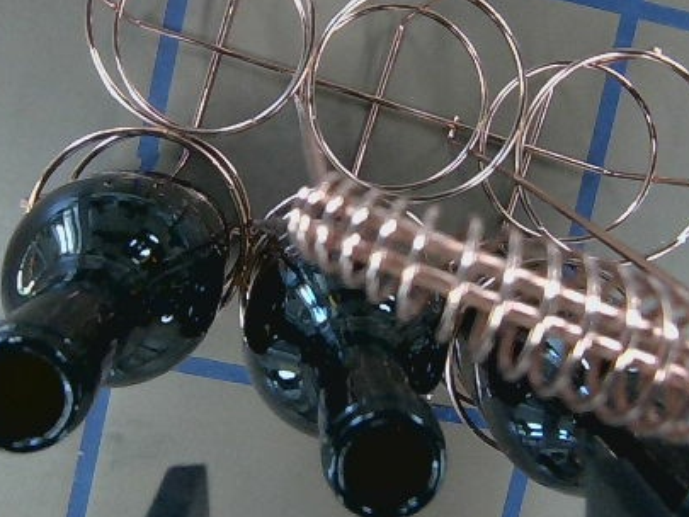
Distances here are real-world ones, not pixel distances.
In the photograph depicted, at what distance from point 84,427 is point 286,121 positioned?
0.198 m

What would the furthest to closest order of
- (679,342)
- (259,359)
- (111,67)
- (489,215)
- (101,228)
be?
(489,215)
(111,67)
(259,359)
(101,228)
(679,342)

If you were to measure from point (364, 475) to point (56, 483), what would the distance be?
12.20 inches

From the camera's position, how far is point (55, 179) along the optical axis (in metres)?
0.408

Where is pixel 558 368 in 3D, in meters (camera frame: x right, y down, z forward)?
(0.029, 0.015, 0.107)

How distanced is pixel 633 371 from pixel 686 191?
1.204 feet

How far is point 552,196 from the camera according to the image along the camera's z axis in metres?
0.430

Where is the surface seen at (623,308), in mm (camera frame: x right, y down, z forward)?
(38, 7, 109)

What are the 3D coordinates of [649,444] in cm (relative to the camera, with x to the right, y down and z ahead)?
(8.9, 5.5, 23.6)

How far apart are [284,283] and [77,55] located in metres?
0.207

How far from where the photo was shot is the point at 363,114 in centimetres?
41.5

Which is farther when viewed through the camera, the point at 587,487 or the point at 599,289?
the point at 587,487

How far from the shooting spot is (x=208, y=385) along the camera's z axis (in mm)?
434

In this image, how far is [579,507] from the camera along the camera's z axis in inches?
16.84

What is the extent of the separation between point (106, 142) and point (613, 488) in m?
0.298

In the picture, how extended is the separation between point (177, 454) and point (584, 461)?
24.4cm

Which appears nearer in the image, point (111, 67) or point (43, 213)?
point (43, 213)

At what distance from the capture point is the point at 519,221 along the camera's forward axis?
16.99 inches

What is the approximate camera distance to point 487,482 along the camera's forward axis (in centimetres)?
45.6

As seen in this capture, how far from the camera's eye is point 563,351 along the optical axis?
107 millimetres

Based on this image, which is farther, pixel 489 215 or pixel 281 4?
pixel 489 215

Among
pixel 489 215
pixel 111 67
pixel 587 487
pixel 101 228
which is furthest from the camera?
pixel 489 215

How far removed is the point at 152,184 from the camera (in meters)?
0.264
